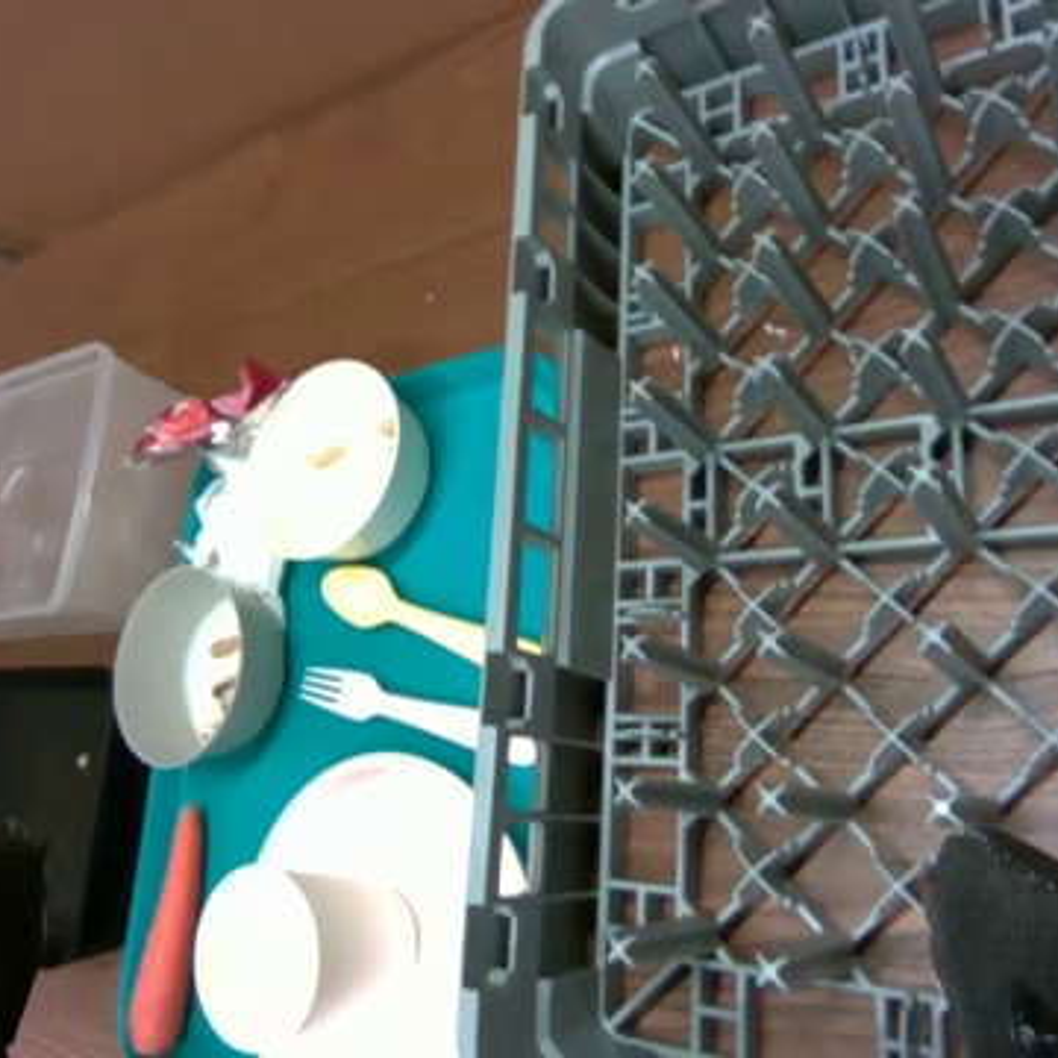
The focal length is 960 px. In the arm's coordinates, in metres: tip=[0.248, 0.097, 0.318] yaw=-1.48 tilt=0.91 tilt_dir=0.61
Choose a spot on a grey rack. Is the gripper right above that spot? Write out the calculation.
Grey rack: at (974, 342)
Where the gripper would land: (961, 856)
Error right in the picture ≈ 0.033 m
Error up in the picture ≈ 0.202 m
Picture right, in the arm's axes = (cos(yaw), sin(yaw)) = (cos(-1.48), sin(-1.48)) = (0.091, -0.996)
Picture up, in the arm's axes = (-sin(yaw), cos(yaw)) = (0.996, 0.091)
Move = error right × picture right + error up × picture up = 0.033 × (0.091, -0.996) + 0.202 × (0.996, 0.091) = (0.204, -0.014) m
New position = tip + move = (0.248, 0.097) + (0.204, -0.014) = (0.452, 0.083) m
Length of the move = √(0.204² + (-0.014)²) = 0.204 m
Lined up (within 0.02 m)? 0.204 ≥ 0.02, so no
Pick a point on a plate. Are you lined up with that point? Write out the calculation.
Plate: at (371, 824)
Where the gripper would land: (961, 856)
Error right in the picture ≈ -0.282 m
Error up in the picture ≈ 0.016 m
Picture right, in the arm's axes = (cos(yaw), sin(yaw)) = (cos(-1.48), sin(-1.48)) = (0.091, -0.996)
Picture up, in the arm's axes = (-sin(yaw), cos(yaw)) = (0.996, 0.091)
Move = error right × picture right + error up × picture up = -0.282 × (0.091, -0.996) + 0.016 × (0.996, 0.091) = (-0.010, 0.282) m
New position = tip + move = (0.248, 0.097) + (-0.010, 0.282) = (0.238, 0.379) m
Length of the move = √((-0.010)² + 0.282²) = 0.282 m
Lined up (within 0.02 m)? 0.282 ≥ 0.02, so no
